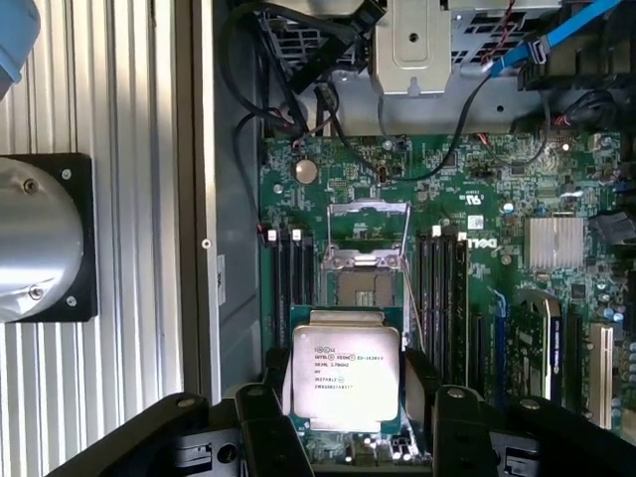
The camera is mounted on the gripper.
Looking at the socket at [363, 283] and the cpu at [345, 376], the camera sits closer to the cpu.
The surface at [43, 391] lies at roughly 385 millimeters from the camera.
The camera depth at the surface at [167, 445] is 87 millimeters.
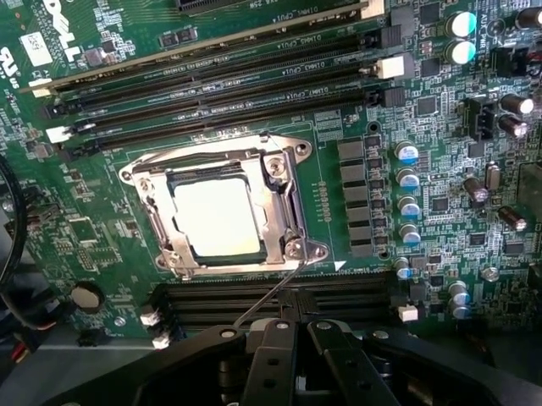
Looking at the surface at [195, 120] and the green motherboard at [102, 244], the camera sits closer to the surface at [195, 120].
The surface at [383, 353] lies at roughly 96 millimeters from the camera.
The camera depth at the surface at [96, 197] is 188 millimeters.
